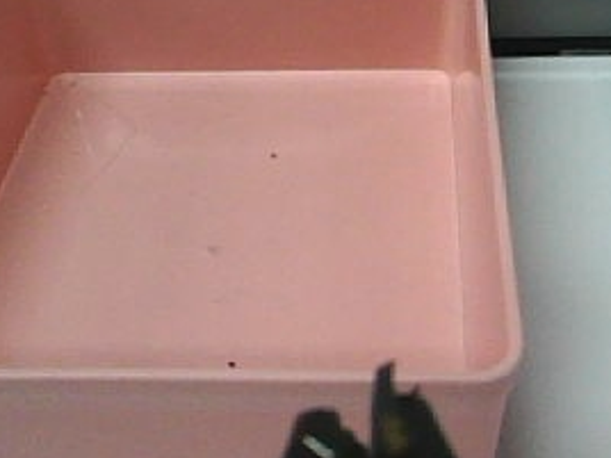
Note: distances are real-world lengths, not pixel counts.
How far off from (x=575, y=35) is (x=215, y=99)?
0.202 metres

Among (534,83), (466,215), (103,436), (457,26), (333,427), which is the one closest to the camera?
(333,427)

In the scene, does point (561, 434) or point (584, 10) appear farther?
point (584, 10)

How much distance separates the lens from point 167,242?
1.659 feet

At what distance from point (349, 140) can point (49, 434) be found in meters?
0.264

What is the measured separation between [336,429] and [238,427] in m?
0.221

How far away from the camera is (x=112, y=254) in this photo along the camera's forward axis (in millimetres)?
501

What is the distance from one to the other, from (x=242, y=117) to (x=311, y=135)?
4.0 centimetres

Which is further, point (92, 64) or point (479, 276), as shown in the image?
point (92, 64)

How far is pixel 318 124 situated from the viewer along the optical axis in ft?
1.863

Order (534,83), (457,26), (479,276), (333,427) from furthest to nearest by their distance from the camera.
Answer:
(534,83)
(457,26)
(479,276)
(333,427)

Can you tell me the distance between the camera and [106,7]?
58.7cm

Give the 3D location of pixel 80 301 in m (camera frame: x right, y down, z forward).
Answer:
(-0.095, 0.031, 0.479)

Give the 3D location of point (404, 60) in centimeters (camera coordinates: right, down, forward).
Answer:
(5.3, -9.0, 59.5)

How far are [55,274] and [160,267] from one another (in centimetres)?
4.5

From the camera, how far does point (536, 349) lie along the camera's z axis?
447 mm

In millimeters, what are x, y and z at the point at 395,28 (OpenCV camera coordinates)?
(47, -105, 583)

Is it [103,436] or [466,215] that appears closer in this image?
[103,436]

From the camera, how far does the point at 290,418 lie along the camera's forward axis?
322 mm

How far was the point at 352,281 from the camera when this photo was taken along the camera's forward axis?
480 mm

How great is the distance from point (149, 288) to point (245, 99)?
0.477 feet

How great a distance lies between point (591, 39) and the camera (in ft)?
2.015

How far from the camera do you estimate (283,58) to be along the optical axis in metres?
0.599
